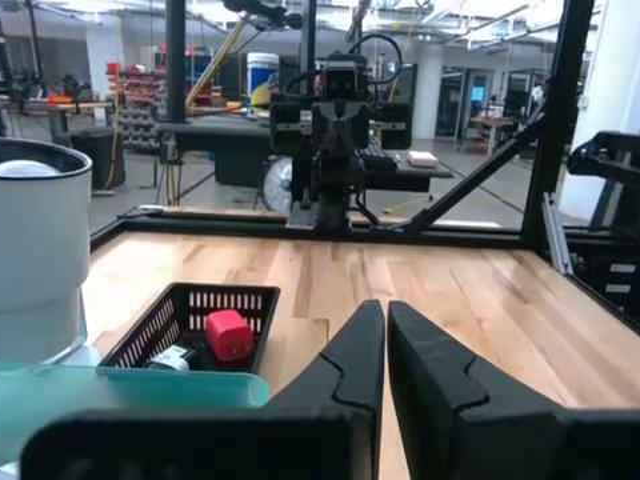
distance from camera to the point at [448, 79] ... 359.7 centimeters
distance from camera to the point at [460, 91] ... 359.0 centimeters
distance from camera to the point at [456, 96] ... 359.9 centimeters
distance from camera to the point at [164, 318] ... 41.8 centimeters
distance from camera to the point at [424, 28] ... 344.5 centimeters
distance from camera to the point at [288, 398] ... 6.0 centimeters
